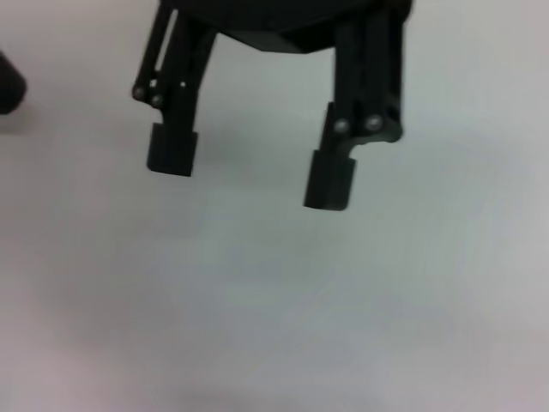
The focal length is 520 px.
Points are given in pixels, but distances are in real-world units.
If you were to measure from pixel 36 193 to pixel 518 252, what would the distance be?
0.250 meters

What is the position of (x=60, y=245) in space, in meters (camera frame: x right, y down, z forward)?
(-0.105, 0.018, 0.266)

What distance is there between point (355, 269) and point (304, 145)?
79mm

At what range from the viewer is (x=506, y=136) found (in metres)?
0.298

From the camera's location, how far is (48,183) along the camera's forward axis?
283 mm

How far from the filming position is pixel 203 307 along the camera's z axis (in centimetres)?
25.0

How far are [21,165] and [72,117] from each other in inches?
1.57

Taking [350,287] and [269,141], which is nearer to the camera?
[350,287]

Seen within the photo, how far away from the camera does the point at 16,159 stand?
0.291m

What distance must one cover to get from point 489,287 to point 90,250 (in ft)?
0.647

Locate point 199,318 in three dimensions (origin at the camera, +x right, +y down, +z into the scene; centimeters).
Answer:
(-3.3, 5.1, 24.8)

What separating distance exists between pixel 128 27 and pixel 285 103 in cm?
11.7

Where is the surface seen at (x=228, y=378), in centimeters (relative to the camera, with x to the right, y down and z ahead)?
(-1.8, 7.5, 23.4)

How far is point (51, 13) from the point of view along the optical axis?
0.345 m

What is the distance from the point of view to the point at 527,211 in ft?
0.901

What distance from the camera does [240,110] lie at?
1.009 ft

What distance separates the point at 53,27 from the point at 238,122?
0.466 feet

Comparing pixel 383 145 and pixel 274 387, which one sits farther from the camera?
pixel 383 145

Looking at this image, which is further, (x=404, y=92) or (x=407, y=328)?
(x=404, y=92)

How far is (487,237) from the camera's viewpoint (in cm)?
26.8

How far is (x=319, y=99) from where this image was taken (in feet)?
1.023
